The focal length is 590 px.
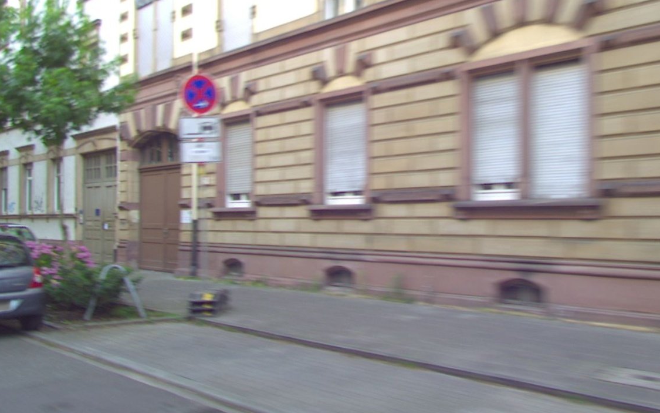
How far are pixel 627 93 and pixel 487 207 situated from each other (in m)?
2.47

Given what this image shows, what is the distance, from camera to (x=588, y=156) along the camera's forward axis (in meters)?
7.66

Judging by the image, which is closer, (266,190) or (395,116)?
(395,116)

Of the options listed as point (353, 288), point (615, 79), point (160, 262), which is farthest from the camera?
point (160, 262)

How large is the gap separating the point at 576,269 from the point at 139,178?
12.7m

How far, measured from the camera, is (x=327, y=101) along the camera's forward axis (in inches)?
446

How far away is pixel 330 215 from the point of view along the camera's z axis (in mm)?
11061

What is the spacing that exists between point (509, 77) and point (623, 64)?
1.72 metres

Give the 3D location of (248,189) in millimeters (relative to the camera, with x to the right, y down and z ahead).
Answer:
(-1797, -369, 13248)

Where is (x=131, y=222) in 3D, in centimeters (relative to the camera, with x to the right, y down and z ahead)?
(-550, 45, 1677)

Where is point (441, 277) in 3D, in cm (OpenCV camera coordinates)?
(178, 110, 920)

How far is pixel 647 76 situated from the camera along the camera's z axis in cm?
709

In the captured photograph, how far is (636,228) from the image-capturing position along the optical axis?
23.6 feet

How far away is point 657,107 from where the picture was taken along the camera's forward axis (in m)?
7.04

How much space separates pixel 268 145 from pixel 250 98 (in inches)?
48.2

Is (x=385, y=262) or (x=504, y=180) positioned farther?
(x=385, y=262)

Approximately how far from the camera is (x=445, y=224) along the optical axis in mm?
9251

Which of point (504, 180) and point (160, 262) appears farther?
point (160, 262)

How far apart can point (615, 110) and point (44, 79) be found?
28.9 feet

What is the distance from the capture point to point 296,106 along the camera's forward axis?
1176cm

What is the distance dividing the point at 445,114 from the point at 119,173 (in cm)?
1092

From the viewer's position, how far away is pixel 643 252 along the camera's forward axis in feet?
23.2

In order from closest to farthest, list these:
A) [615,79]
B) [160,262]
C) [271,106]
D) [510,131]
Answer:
[615,79] → [510,131] → [271,106] → [160,262]
